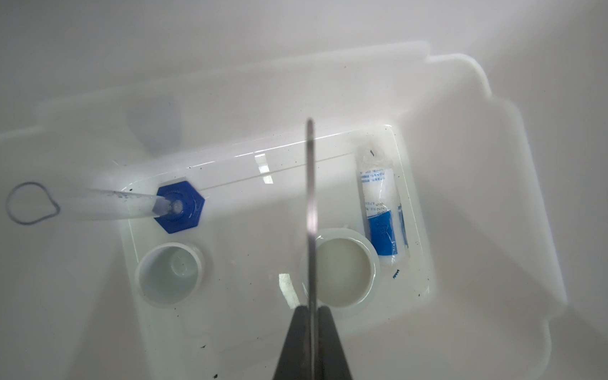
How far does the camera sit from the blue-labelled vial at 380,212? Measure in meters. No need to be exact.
0.22 metres

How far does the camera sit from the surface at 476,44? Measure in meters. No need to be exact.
0.14 metres

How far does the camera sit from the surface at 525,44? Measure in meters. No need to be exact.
0.13 metres

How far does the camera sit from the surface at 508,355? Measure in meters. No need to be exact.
0.17 metres

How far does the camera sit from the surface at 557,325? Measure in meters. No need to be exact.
0.14 metres

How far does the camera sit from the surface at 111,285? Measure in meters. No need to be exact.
0.19 metres

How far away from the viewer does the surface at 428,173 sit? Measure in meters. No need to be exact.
0.22 metres

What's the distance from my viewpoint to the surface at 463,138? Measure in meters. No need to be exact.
0.18 metres

